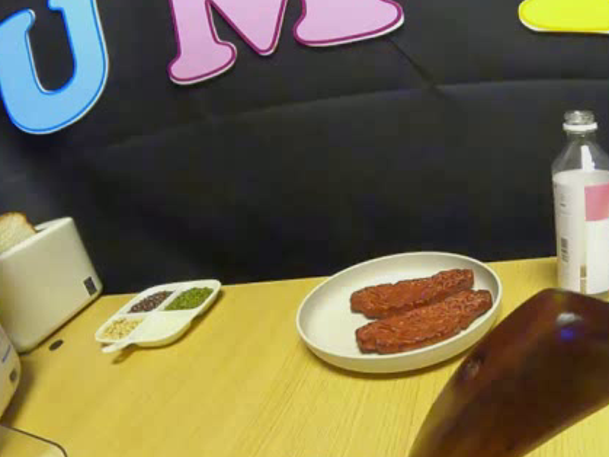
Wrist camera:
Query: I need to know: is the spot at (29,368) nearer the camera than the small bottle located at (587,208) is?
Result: no
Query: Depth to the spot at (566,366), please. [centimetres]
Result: 6.5 cm from the camera.
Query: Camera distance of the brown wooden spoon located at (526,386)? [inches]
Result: It's roughly 2.7 in from the lens.
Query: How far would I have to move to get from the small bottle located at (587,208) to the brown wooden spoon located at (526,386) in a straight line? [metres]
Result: 0.338 m or so.
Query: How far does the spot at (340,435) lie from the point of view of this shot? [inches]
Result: Maybe 11.8 in.
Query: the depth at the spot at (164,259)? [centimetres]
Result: About 80.2 cm from the camera.
